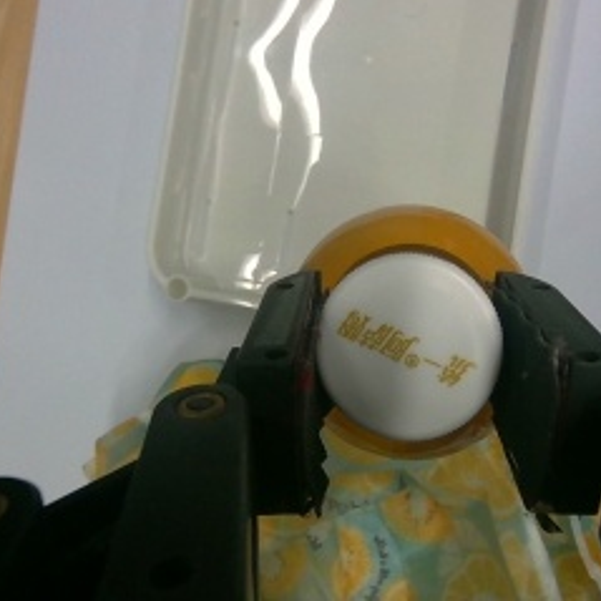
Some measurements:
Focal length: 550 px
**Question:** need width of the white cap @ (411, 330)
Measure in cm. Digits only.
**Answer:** 3.0

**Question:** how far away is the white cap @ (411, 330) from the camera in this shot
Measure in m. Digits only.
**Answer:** 0.090

